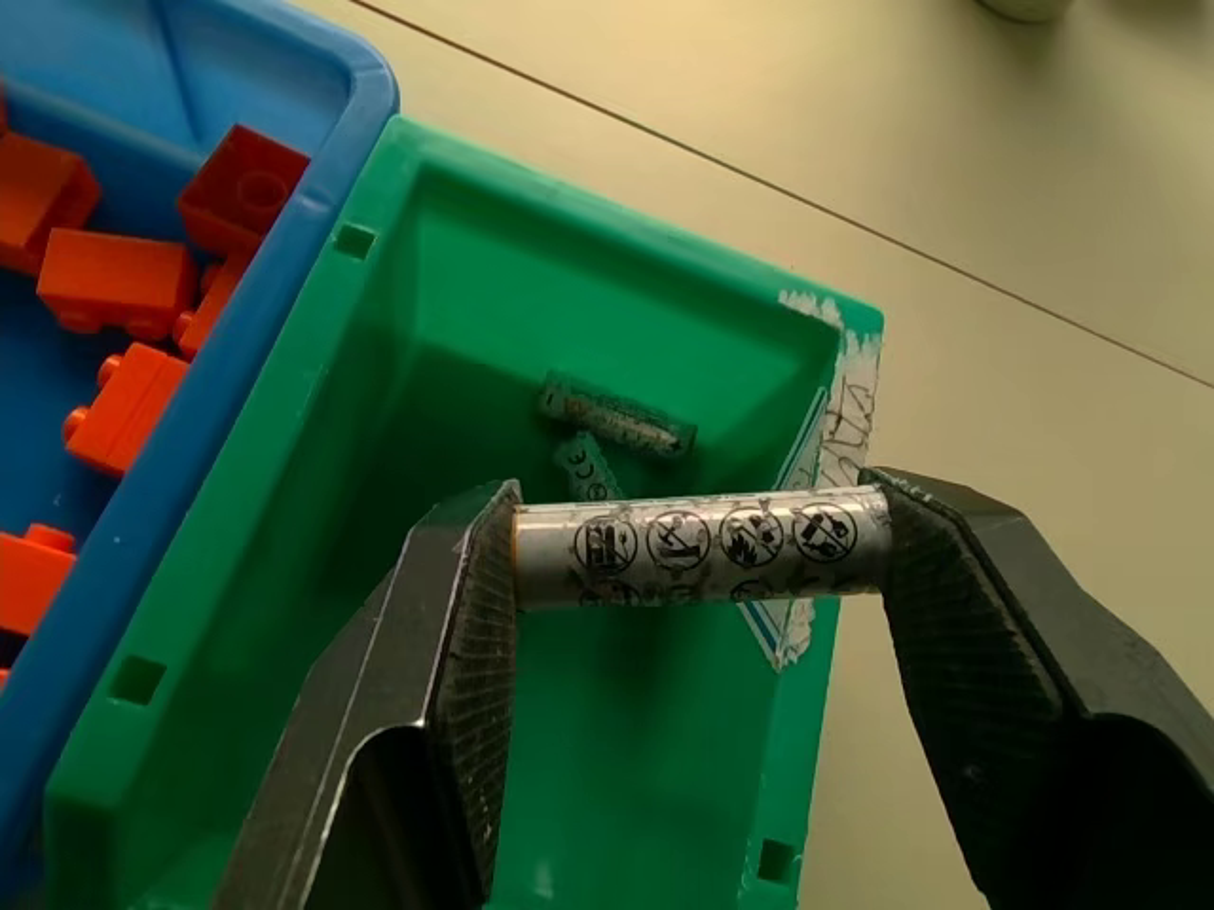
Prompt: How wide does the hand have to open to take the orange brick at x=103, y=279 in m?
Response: 0.022 m

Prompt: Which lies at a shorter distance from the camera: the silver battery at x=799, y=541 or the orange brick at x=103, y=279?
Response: the silver battery

